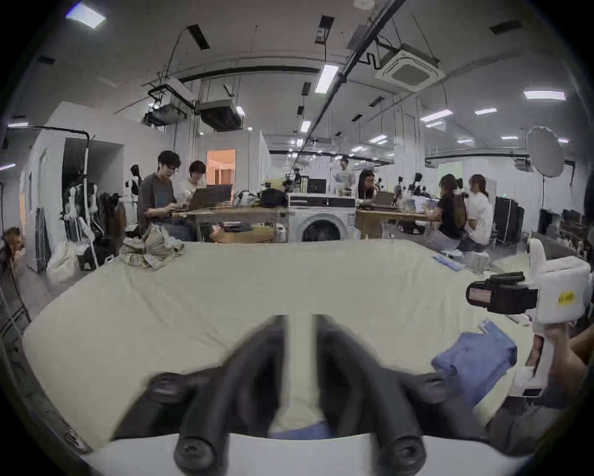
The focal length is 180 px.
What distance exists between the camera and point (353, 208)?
4.837 feet

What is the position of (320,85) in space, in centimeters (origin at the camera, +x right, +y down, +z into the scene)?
(54.1, -350.1, 301.2)

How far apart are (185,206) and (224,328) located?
1294mm

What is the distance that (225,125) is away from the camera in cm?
484.9

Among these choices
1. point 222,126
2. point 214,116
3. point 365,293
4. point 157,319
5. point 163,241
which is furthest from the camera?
point 222,126

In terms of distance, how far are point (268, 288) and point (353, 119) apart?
9855 millimetres

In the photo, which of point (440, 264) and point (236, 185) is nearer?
point (440, 264)

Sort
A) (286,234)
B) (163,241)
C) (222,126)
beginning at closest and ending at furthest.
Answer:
(163,241) → (286,234) → (222,126)

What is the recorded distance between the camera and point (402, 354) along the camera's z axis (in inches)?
11.43

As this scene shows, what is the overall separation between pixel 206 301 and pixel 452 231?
193.8cm

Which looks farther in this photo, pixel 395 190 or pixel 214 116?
pixel 395 190

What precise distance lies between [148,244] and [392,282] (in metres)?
1.093

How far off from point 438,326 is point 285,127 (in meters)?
8.678

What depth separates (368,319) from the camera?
1.368 ft

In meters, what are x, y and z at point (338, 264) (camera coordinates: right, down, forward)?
(0.187, 0.117, 0.781)

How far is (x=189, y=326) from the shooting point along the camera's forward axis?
35.0 centimetres

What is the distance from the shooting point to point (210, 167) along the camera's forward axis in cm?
556.4

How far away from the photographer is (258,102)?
240.34 inches

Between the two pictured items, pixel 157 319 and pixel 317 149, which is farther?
pixel 317 149

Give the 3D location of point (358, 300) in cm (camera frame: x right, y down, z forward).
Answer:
(19.2, 19.2, 50.9)

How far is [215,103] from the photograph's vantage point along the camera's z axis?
3717mm

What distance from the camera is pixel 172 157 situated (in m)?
1.279

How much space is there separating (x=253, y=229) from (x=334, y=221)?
38.19 inches
